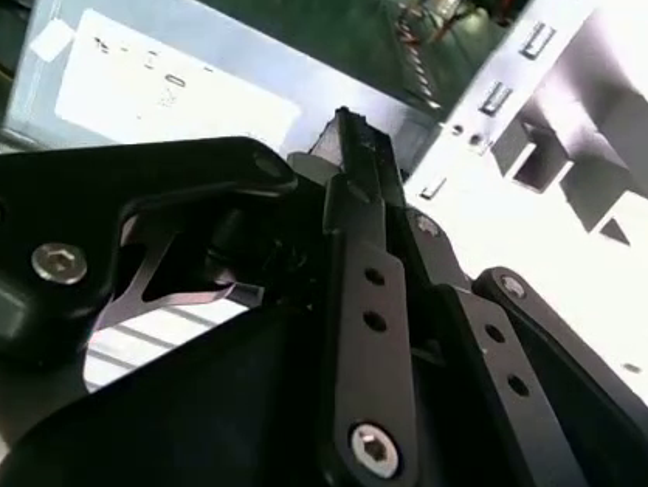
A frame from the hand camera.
Relative to the camera, point column 279, row 234 is deeper than point column 326, row 363 by 0.039 meters.
Relative to the camera, point column 636, row 154 is deeper than point column 210, row 441 by 0.273 meters.
Relative to the camera, point column 262, row 55 is deeper than point column 337, row 388 by 0.130 meters.
